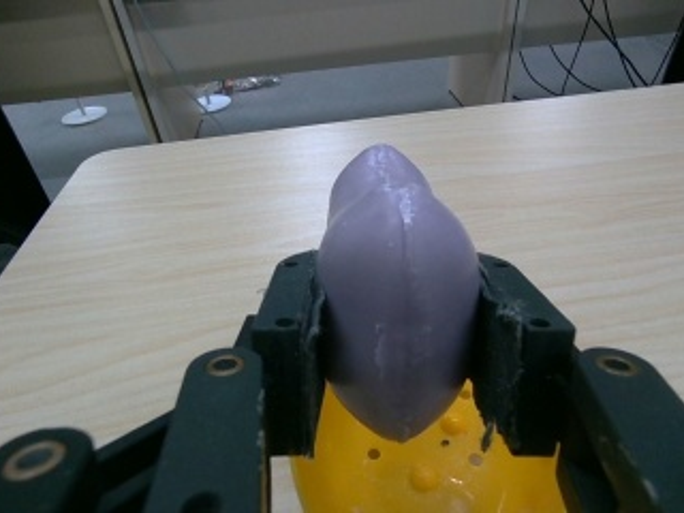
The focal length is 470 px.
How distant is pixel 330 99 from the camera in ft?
8.453

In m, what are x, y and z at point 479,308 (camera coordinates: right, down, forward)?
(0.026, 0.010, 0.088)

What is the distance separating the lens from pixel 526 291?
0.275 ft

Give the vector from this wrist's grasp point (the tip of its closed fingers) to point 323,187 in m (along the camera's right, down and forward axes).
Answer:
(-0.025, -0.056, 0.213)

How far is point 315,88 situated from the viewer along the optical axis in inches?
107.38

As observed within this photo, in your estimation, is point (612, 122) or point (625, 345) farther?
point (612, 122)

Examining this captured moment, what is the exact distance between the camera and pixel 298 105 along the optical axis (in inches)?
100.34

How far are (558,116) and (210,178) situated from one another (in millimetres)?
295

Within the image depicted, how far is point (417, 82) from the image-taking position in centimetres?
271.7

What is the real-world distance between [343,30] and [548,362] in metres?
1.332

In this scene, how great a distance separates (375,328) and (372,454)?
0.228 ft

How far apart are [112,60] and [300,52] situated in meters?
0.678

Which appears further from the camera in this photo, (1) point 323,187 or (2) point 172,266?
(1) point 323,187

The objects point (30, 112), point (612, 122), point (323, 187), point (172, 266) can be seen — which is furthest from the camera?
point (30, 112)

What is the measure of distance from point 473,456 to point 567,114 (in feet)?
1.165

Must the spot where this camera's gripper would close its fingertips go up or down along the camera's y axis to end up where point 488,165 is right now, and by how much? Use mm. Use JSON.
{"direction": "up", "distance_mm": 74}

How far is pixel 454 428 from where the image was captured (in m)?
0.143

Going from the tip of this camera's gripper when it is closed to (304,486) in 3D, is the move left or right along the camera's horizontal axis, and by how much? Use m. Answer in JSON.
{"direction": "left", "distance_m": 0.022}

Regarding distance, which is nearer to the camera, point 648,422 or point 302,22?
point 648,422

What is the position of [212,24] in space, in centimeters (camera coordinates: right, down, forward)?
(-36.8, -66.1, 132.8)

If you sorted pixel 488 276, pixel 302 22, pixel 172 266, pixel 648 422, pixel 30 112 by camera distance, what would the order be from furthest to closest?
pixel 30 112
pixel 302 22
pixel 172 266
pixel 488 276
pixel 648 422

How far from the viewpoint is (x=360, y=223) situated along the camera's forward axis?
0.085m

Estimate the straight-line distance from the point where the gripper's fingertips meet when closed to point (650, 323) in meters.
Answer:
0.166

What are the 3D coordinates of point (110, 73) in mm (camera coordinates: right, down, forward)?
(-774, -611, 1565)

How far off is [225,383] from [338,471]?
0.078 m

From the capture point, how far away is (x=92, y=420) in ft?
0.627

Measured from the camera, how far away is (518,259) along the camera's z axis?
0.828 feet
